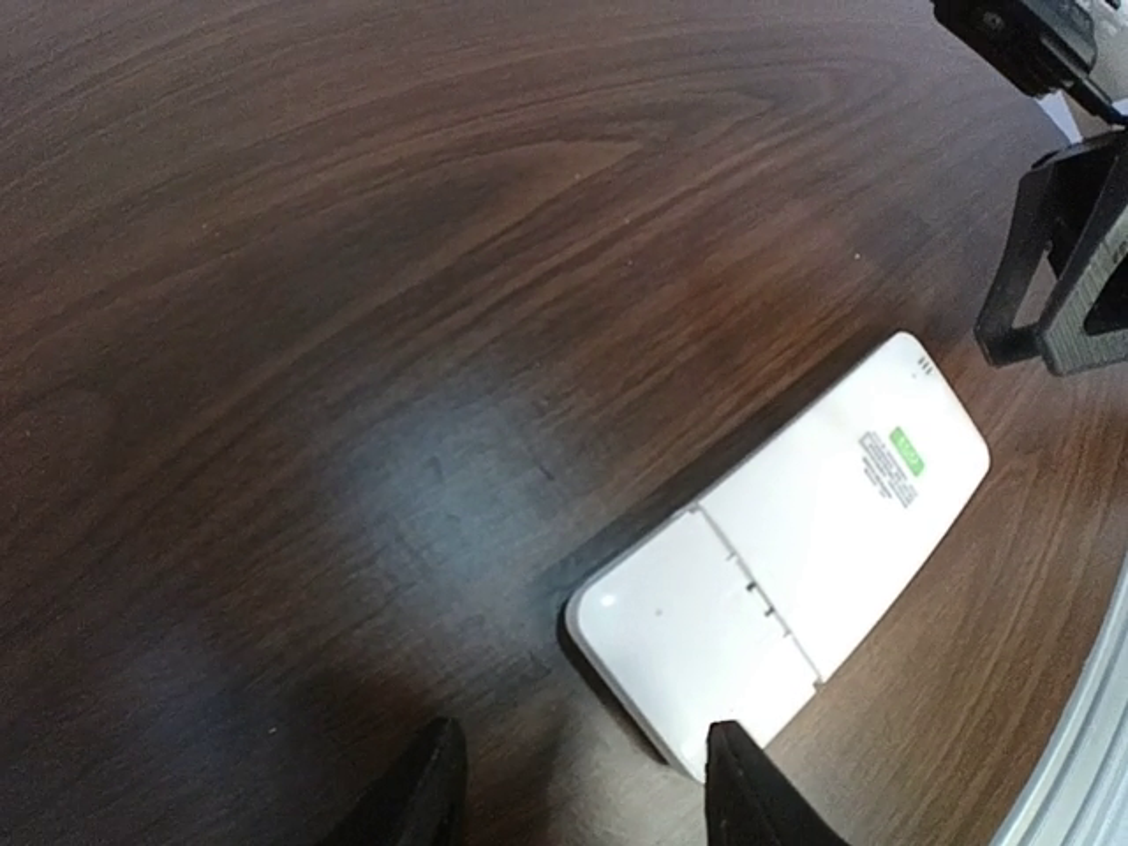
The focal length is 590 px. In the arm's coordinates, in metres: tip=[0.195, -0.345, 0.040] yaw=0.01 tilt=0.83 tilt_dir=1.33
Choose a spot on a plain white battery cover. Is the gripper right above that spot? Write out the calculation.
Plain white battery cover: at (723, 621)
Spot straight below the gripper: (546, 727)
Error right in the image ≈ 0.035 m
Error up in the image ≈ 0.024 m
Image right, in the arm's axes = (cos(yaw), sin(yaw)) = (cos(0.01), sin(0.01)) = (1.000, 0.010)
Image up, in the arm's axes = (-sin(yaw), cos(yaw)) = (-0.010, 1.000)
Move = error right × image right + error up × image up = 0.035 × (1.000, 0.010) + 0.024 × (-0.010, 1.000) = (0.035, 0.024) m
Target = tip + move = (0.195, -0.345) + (0.035, 0.024) = (0.230, -0.321) m
Distance to move = √(0.035² + 0.024²) = 0.042 m
Lined up (within 0.02 m)? 0.042 ≥ 0.02, so no
